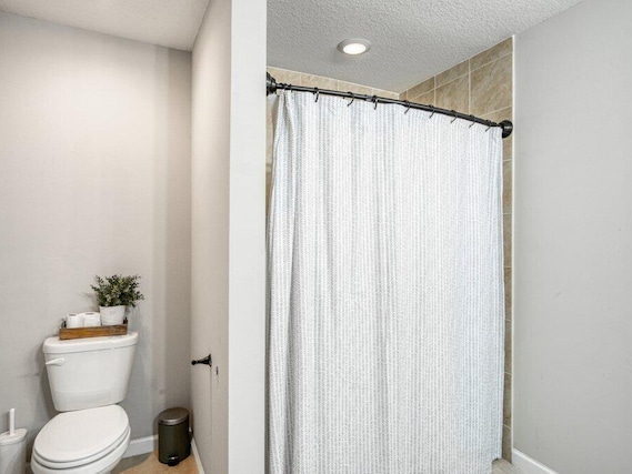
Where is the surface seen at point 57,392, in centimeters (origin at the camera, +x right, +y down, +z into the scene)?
(-129, 78, 190)

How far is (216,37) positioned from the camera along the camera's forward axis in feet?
5.53

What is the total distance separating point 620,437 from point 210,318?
6.14 ft

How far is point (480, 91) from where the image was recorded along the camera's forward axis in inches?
90.8

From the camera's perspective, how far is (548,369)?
1929 millimetres

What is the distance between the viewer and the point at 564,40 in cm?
186

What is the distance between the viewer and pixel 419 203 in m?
1.79

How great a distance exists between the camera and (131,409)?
2223 mm

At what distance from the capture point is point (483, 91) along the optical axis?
7.49 ft

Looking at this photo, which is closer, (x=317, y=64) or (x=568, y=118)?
(x=568, y=118)

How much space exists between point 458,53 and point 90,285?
8.39 ft

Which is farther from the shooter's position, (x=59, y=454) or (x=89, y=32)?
(x=89, y=32)

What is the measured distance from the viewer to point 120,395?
2.04m

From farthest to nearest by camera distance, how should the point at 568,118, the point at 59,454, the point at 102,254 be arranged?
the point at 102,254, the point at 568,118, the point at 59,454

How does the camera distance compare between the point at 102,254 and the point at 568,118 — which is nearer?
the point at 568,118

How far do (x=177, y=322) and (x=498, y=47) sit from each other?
251cm

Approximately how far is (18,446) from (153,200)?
55.2 inches

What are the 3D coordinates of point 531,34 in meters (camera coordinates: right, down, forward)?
(1.15, -1.08, 2.02)

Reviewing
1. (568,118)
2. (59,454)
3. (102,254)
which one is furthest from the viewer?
(102,254)

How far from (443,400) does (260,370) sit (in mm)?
952

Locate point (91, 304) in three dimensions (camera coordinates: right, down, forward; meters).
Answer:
(-1.26, 0.38, 2.14)

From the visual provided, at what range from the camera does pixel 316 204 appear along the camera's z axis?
1594 millimetres

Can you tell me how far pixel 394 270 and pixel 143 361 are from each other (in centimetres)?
159
